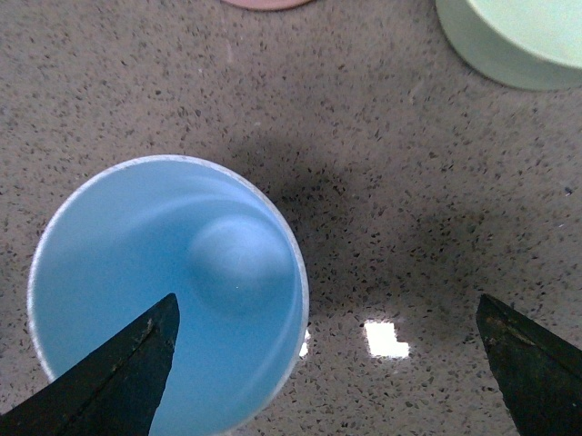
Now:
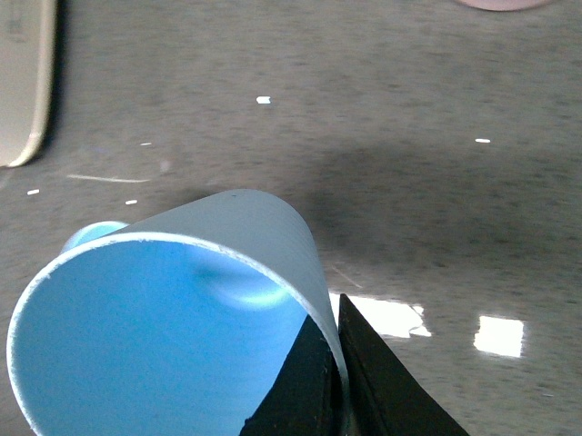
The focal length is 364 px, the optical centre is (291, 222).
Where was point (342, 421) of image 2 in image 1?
on the gripper
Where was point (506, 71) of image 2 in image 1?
[274, 74]
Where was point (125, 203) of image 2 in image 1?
out of view
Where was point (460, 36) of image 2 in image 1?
[224, 36]
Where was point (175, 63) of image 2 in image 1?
out of view
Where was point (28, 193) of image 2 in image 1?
out of view
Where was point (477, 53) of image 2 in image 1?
[243, 54]
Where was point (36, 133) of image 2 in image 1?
out of view
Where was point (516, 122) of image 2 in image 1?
[288, 129]
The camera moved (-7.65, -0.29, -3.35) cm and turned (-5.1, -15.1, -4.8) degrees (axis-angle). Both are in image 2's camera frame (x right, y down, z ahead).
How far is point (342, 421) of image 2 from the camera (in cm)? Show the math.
Same point in image 1: it moves with the camera, so can't triangulate
Estimated depth ~ 7.8 cm
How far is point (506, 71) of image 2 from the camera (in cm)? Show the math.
Same point in image 1: (274, 74)
Lens distortion: small
Without the rotation = (274, 74) rotated by (5.1, 15.1, 4.8) degrees = (388, 33)
Shift in x = 388 - 506 = -118 px
Pixels from centre = 388 - 291 = 97 px
Depth = (focal length * move right - pixels from centre * move ahead) / shift = (364 * (-7.65) - 97 * (-3.35)) / (-118) = (-2784.6 - (-324.95)) / (-118) = -2459.65 / (-118) = 20.8 cm
